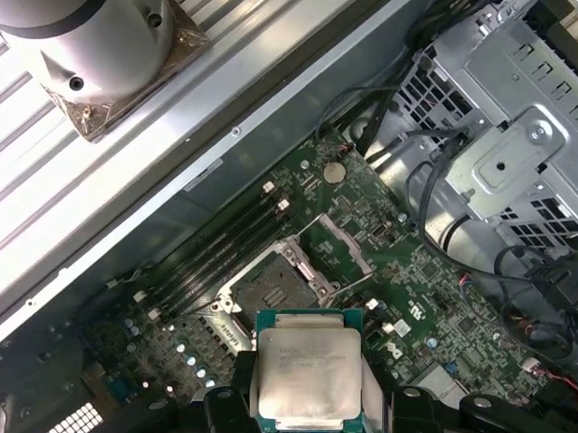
Query: Please determine whether the spot at pixel column 305, row 143 is closer to the camera than the spot at pixel column 371, row 374. (yes/no)
Result: no
Query: Is the camera more than 200 millimetres away from the coin battery near column 335, row 170? (yes/no)
Result: yes
Query: Determine the distance from the coin battery near column 335, row 170 to the spot at pixel column 371, row 374.
Result: 226 millimetres
Query: Which is closer to the camera if you compare the spot at pixel column 314, row 361 and the spot at pixel column 471, row 93?
Result: the spot at pixel column 314, row 361
Query: Quick one: depth of the spot at pixel column 55, row 308?
Result: 244 millimetres
Query: Which sits in front relative to the camera, the spot at pixel column 22, row 395 or the spot at pixel column 104, row 71?
Result: the spot at pixel column 22, row 395
